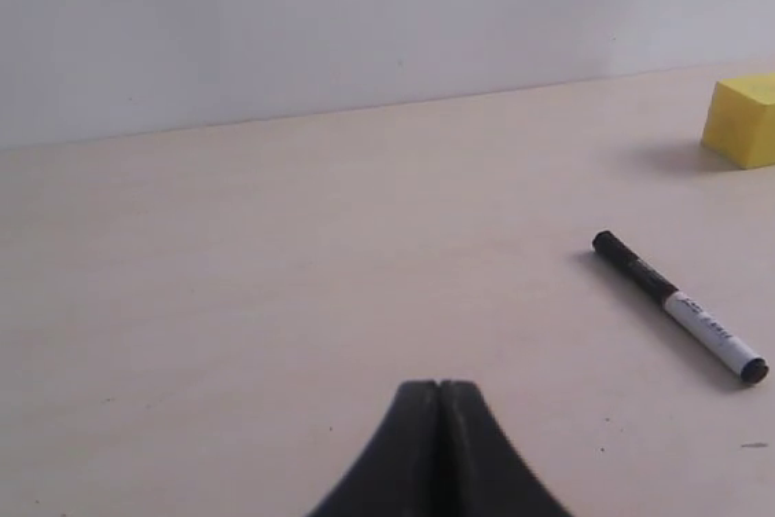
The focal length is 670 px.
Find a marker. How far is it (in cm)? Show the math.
Position in the image: (679, 305)
Edges: (598, 233), (762, 378)
Size in pixels = √((762 − 598)² + (378 − 233)²) = 219 px
Actual size ≈ 14.4 cm
Distance = focal length × actual size / size in pixels = 670 × 14.4 / 219 = 44.1 cm
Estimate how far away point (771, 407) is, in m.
0.36
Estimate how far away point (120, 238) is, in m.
0.48
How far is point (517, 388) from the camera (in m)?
0.37
